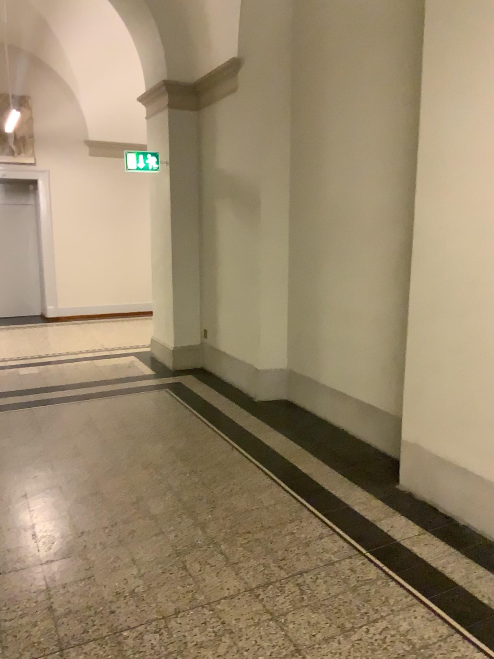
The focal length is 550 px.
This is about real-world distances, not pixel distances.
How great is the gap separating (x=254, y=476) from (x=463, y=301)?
5.47ft

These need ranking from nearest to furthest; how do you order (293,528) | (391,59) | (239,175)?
(293,528), (391,59), (239,175)

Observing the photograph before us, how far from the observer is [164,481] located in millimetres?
3410

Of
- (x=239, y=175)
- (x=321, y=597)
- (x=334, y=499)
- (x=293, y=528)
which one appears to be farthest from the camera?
(x=239, y=175)

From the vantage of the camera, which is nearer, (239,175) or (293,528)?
(293,528)

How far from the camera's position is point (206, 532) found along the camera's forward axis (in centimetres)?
284

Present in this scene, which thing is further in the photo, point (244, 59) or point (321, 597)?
point (244, 59)

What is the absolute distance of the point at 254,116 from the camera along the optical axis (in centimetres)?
463

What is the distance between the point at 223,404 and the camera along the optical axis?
4.90m

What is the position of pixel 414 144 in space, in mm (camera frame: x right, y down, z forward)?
(995, -1052, 3234)

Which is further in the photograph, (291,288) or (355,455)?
(291,288)

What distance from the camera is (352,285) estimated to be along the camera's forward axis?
4074 mm

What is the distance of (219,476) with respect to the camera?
349 cm

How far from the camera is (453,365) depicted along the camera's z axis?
116 inches

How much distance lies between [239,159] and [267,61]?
2.67 ft

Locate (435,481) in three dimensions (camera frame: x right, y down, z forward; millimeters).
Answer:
(1073, 904, 3109)

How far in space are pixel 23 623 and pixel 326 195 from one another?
3385 mm

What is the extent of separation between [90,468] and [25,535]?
0.80 meters

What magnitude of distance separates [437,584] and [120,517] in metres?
1.63

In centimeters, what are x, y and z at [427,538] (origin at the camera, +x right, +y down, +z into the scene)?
(93, 110, 280)

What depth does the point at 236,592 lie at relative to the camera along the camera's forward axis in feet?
7.84

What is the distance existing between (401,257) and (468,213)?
2.92 feet

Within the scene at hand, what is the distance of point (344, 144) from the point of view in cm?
402
